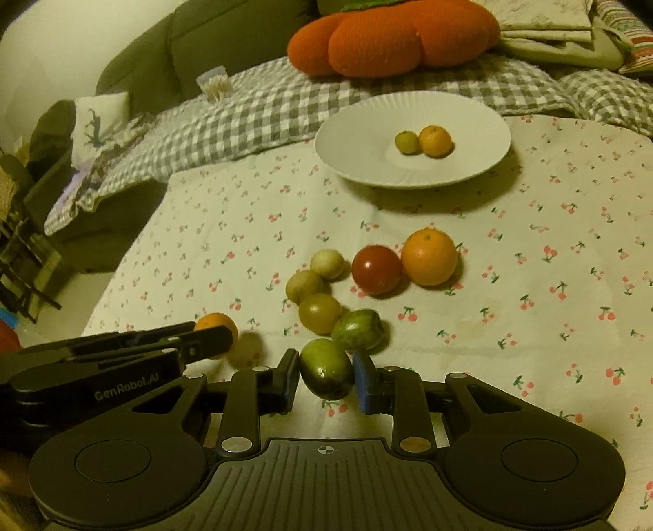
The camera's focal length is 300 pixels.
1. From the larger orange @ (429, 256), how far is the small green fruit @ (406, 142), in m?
0.168
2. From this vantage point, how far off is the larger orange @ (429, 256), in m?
0.193
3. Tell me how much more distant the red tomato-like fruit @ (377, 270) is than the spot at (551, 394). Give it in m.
0.072
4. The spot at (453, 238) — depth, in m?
0.226
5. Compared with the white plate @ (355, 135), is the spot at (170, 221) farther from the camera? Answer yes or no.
Yes.
